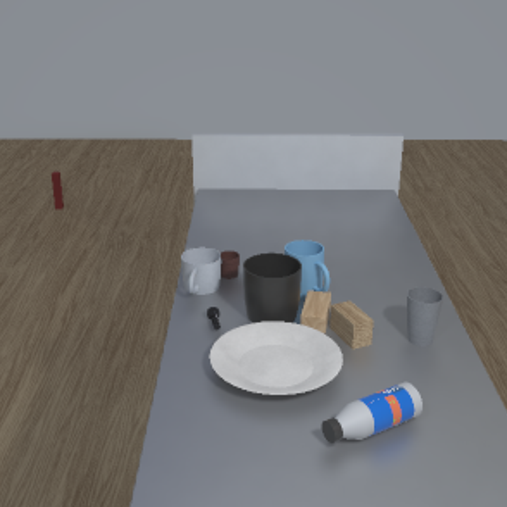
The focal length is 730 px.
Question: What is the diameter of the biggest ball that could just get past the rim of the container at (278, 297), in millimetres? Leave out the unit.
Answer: 95

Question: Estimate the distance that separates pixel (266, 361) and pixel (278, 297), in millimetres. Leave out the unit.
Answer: 121

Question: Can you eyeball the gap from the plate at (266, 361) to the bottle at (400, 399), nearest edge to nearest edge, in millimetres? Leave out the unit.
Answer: 65

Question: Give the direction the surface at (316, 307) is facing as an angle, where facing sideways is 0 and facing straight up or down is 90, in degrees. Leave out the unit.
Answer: 89

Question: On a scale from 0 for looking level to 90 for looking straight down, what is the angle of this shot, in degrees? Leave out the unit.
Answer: 25

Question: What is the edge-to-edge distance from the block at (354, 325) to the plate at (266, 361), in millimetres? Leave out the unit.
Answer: 34

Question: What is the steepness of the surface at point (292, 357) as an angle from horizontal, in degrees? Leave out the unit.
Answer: 1

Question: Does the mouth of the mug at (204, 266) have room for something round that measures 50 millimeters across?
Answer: Yep.

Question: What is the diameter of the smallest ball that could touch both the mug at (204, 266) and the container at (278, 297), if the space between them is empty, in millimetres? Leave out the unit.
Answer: 82

